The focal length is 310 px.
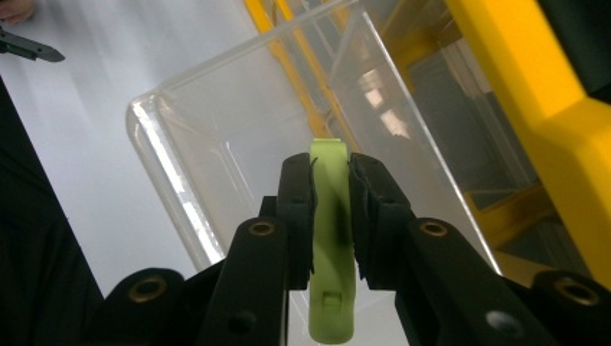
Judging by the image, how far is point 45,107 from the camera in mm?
368

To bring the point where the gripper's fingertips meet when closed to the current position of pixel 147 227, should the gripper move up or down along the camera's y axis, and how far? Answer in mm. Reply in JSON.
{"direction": "down", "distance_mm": 55}

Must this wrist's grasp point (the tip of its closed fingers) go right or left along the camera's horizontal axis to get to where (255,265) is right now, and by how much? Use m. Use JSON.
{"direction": "left", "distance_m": 0.019}

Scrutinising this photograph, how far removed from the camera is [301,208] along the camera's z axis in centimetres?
8.0

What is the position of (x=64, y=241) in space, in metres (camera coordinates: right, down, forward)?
(-0.328, 0.092, 0.424)

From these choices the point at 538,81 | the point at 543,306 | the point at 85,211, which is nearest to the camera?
the point at 543,306

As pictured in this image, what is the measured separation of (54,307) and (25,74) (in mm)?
296

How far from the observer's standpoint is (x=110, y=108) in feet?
1.224

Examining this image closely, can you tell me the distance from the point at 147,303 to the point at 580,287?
3.24 inches

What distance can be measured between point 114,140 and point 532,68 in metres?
0.408

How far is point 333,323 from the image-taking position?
100 mm

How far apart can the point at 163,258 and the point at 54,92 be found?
23.6cm

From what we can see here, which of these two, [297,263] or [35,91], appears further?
[35,91]

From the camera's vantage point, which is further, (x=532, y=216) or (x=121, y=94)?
(x=121, y=94)

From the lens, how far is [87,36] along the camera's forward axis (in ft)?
1.230

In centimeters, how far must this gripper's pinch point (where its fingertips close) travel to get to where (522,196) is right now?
12.6

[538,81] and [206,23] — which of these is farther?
[206,23]

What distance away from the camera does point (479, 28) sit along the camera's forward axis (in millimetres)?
84

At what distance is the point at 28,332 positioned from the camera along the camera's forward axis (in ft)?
1.281

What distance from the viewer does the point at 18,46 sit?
269mm

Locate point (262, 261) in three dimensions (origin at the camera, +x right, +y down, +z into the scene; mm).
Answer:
(-8, 18, 63)

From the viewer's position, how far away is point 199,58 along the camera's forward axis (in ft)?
1.258

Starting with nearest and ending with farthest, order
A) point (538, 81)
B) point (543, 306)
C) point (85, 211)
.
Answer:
1. point (543, 306)
2. point (538, 81)
3. point (85, 211)

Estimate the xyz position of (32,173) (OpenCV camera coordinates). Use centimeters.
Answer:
(-37.2, 0.0, 42.4)

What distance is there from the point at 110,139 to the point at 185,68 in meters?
0.123

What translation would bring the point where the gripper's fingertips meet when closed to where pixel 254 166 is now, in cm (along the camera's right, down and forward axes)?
(-6.9, -1.7, 26.8)

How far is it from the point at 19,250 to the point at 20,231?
0.079ft
